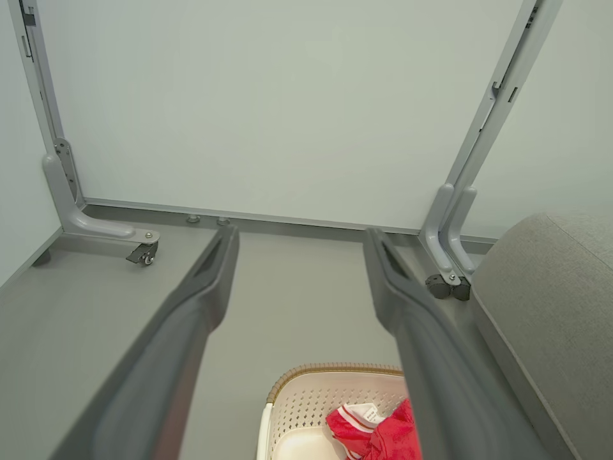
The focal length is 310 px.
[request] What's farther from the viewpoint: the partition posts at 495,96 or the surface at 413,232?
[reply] the surface at 413,232
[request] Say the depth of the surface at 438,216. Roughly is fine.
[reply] ~89 cm
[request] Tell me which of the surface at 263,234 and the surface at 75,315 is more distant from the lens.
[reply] the surface at 263,234
